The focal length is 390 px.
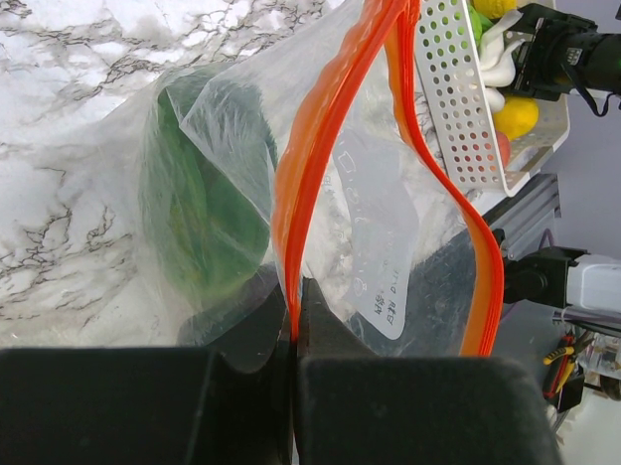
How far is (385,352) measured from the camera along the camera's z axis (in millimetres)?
496

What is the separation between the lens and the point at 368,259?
18.20 inches

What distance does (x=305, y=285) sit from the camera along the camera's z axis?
131mm

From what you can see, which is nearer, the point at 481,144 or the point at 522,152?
the point at 481,144

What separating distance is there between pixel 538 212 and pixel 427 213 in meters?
0.337

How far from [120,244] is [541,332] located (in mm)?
793

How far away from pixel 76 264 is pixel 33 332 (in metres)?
0.053

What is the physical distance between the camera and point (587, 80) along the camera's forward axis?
0.424 meters

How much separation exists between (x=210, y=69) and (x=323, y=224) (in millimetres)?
185

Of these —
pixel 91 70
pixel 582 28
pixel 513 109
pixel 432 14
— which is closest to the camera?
pixel 91 70

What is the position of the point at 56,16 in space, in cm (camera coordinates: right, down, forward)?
(-17.1, -14.6, 26.4)

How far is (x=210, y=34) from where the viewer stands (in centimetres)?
32.7

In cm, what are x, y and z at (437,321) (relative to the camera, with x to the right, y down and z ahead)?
(18.1, 12.7, 54.8)

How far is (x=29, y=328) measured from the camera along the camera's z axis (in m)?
0.269

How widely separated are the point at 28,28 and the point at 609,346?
115.5 centimetres

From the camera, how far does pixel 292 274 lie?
11.3 centimetres

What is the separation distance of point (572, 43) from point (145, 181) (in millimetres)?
475

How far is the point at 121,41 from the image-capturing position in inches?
11.34

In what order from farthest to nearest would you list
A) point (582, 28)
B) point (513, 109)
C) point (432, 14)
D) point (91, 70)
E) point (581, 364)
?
point (581, 364)
point (513, 109)
point (582, 28)
point (432, 14)
point (91, 70)

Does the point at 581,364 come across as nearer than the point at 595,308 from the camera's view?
No

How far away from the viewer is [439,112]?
1.611 ft

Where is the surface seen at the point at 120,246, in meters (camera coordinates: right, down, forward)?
(-0.146, 0.011, 0.300)

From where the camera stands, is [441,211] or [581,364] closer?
[441,211]
